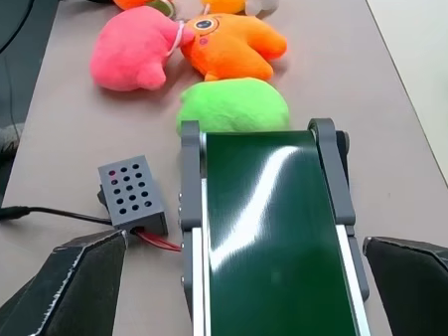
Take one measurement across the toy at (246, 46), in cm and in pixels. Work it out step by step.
Actual span ≈ 10.8 cm
Edges: (182, 48), (286, 46)
Apparent span = √((286 - 182)² + (48 - 46)²) = 104 px
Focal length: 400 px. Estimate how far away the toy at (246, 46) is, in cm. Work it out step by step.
Distance = focal length · actual span / apparent span = 400 · 10.8 / 104 = 41.5 cm
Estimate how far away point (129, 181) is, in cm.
30.9
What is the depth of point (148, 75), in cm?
37.7
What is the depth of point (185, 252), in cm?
24.2
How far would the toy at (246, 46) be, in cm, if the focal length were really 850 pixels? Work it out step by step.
Distance = focal length · actual span / apparent span = 850 · 10.8 / 104 = 88.3 cm
